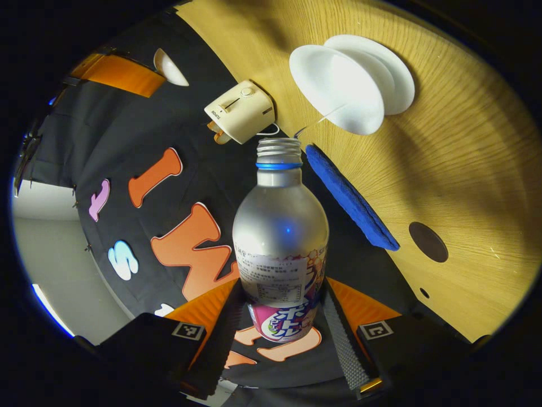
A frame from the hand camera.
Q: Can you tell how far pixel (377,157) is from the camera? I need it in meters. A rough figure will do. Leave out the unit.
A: 0.21
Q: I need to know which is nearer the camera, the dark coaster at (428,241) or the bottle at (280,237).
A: bottle
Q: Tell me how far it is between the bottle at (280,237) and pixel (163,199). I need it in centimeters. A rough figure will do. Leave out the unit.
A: 66
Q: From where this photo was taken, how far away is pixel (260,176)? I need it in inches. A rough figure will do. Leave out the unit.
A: 4
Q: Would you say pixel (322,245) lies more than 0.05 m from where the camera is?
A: yep
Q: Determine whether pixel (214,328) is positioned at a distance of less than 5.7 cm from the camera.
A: nope
